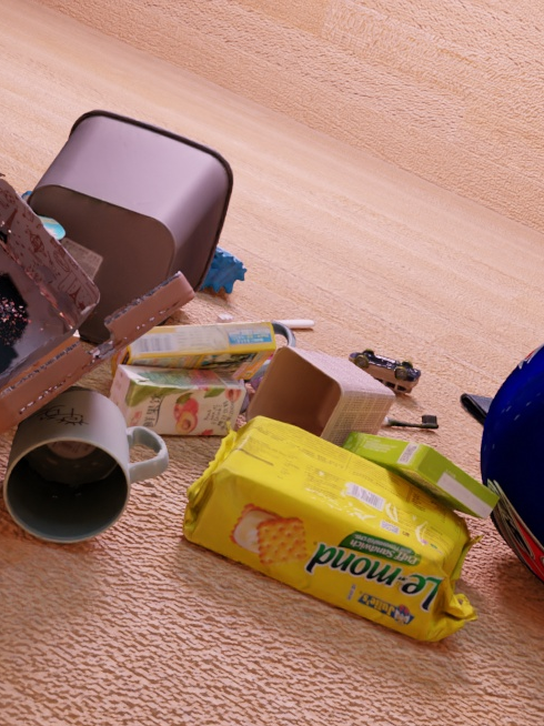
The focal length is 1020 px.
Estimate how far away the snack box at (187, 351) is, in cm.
95.8
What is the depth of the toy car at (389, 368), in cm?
124.5
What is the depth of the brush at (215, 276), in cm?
133.6
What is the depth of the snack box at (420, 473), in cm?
90.7
